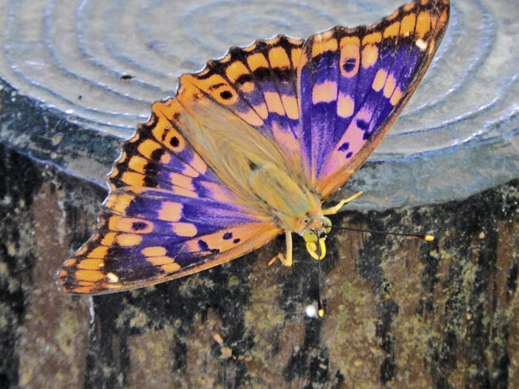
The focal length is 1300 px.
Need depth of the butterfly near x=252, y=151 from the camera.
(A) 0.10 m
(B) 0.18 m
B

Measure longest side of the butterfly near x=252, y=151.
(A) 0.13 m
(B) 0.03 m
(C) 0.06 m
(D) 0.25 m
C

